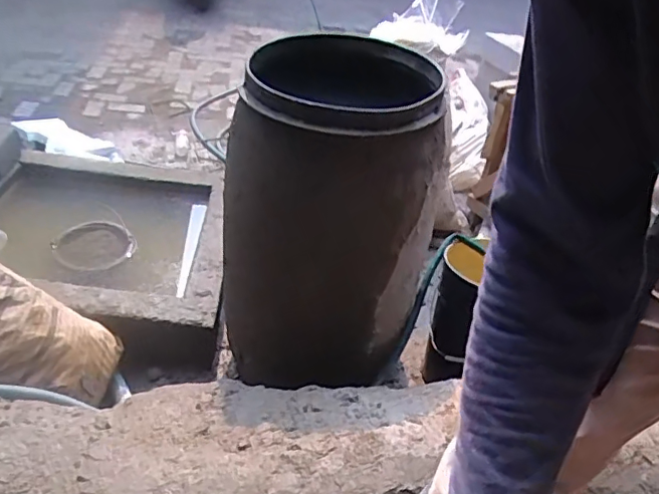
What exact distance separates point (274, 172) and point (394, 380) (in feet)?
2.396

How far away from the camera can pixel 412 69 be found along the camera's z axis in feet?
3.832

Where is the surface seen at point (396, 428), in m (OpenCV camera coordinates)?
(0.106, 0.291, 0.912)

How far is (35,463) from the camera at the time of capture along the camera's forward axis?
0.776 m

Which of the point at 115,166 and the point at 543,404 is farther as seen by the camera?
the point at 115,166

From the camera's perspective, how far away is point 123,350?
149.1 centimetres

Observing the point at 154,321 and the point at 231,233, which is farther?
the point at 154,321

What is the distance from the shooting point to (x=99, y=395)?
4.454ft

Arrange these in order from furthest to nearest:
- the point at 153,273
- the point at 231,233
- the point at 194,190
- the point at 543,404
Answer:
1. the point at 194,190
2. the point at 153,273
3. the point at 231,233
4. the point at 543,404

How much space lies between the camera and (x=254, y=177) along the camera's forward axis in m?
1.135

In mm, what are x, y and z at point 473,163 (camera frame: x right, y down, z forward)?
(582, -341, 2330)

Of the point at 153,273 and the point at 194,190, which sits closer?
the point at 153,273

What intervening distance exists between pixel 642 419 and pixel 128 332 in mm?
1243

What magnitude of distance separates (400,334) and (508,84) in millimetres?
1089

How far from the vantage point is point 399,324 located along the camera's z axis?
1371 mm

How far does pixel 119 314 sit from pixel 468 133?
5.164 ft

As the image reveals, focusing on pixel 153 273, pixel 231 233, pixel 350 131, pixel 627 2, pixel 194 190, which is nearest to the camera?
pixel 627 2

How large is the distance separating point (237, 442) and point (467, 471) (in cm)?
53.9

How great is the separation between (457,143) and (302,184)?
137.5cm

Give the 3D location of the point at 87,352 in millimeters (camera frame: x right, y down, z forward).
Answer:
(-584, 256, 1329)

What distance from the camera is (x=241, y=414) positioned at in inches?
39.87

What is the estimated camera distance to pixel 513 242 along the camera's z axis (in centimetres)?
37.3

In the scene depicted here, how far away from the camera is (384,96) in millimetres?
1028
